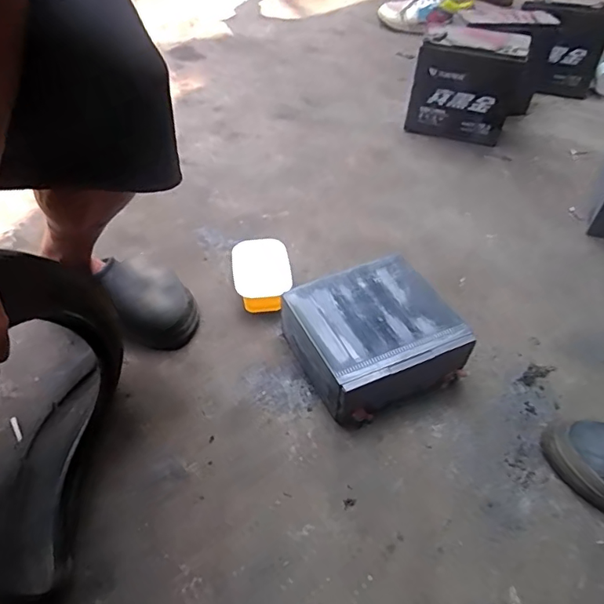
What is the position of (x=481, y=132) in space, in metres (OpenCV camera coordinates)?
(0.352, -0.332, 1.055)

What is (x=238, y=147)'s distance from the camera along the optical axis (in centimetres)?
105.3

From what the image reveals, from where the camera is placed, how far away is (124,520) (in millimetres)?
537

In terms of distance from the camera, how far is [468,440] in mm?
613

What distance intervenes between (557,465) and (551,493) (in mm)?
34

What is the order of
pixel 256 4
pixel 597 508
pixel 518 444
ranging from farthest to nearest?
pixel 256 4, pixel 518 444, pixel 597 508

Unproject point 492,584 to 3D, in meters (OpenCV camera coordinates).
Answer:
(0.192, 0.286, 0.505)

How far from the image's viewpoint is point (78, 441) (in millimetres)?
582

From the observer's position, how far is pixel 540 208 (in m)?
0.94

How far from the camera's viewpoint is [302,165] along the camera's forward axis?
1.05 m

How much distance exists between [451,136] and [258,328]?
2.092ft

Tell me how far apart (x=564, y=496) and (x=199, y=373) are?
45.8 centimetres

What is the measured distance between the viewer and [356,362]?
1.931 ft

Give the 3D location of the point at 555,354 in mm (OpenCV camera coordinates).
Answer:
(342, 72, 702)

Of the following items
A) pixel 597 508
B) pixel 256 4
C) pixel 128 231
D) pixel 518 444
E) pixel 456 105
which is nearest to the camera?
pixel 597 508

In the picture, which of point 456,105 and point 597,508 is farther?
point 456,105

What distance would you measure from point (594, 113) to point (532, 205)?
0.37 m

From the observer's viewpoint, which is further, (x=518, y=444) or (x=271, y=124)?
(x=271, y=124)

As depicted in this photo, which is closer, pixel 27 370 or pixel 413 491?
pixel 413 491

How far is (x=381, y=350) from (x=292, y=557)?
0.816 feet

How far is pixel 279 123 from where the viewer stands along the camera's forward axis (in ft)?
3.70

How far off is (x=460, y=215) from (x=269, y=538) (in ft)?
2.08

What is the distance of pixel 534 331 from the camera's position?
2.406 ft
